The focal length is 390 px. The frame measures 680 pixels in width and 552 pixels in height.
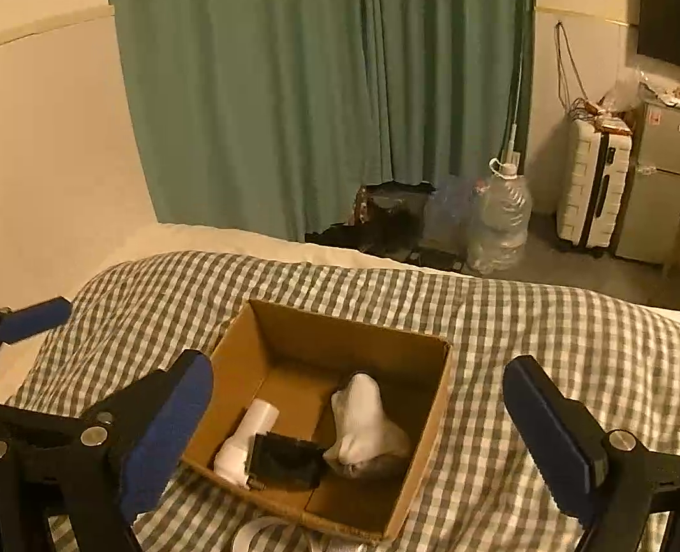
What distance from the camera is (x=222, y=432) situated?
1.359 ft

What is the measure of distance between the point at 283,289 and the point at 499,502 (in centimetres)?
36.4

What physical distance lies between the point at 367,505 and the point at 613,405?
0.28 m

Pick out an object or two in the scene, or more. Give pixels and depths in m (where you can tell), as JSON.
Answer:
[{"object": "white bottle", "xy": [247, 438], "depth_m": 0.394}, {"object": "open cardboard box", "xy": [424, 425]}]

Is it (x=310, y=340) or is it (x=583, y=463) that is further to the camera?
(x=310, y=340)

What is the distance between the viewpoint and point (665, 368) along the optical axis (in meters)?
0.33

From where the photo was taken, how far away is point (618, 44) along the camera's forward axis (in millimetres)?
1226

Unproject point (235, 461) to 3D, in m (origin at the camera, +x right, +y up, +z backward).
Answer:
(-0.111, -0.200, -0.373)

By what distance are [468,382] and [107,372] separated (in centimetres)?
46.0

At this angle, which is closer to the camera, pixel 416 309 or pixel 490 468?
pixel 490 468

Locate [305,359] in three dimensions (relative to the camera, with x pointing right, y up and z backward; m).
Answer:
(-0.041, -0.098, -0.452)

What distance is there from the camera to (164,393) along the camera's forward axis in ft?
0.27

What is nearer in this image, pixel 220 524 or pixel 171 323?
pixel 220 524

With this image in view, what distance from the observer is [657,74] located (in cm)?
121.1

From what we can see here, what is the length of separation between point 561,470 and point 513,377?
0.03 m

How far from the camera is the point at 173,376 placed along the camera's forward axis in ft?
0.29

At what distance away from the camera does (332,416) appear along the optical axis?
1.381ft

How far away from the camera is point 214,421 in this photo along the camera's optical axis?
0.41 metres
